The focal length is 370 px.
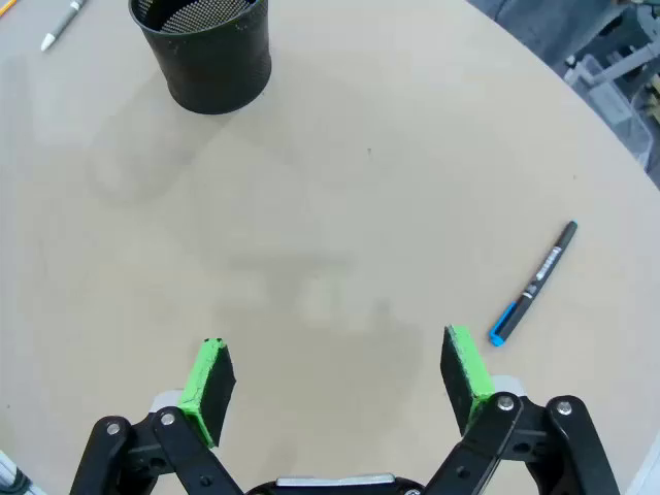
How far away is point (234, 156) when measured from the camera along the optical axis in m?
0.25

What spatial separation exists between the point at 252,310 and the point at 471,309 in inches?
6.26

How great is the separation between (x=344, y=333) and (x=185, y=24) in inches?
9.36

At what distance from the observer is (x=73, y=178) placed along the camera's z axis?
231 mm

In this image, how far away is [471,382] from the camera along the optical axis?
4.01 inches

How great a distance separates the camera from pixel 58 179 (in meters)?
0.23

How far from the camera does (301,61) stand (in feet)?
0.86

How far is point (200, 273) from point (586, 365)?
1.103ft

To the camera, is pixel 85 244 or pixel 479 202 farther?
pixel 479 202

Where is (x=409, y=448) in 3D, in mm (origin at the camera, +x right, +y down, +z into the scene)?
(59, 144, 248)

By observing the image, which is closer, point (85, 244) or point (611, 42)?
point (85, 244)

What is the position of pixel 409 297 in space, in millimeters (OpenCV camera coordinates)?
(56, 30, 258)

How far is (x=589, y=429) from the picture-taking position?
0.07 metres

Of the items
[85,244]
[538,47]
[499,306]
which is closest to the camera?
[85,244]

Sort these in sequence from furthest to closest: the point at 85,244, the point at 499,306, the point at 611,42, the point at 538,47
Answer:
the point at 611,42 > the point at 538,47 > the point at 499,306 > the point at 85,244

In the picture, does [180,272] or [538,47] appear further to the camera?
[538,47]

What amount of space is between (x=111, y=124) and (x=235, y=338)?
18.6 centimetres

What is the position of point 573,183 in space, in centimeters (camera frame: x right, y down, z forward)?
(22.4, -6.6, 28.9)

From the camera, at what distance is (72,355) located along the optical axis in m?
0.22

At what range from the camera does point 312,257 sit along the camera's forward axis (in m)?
0.25

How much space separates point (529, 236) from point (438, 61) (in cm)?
16.6

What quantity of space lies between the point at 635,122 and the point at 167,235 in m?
2.06

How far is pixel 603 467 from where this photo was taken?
0.06 metres
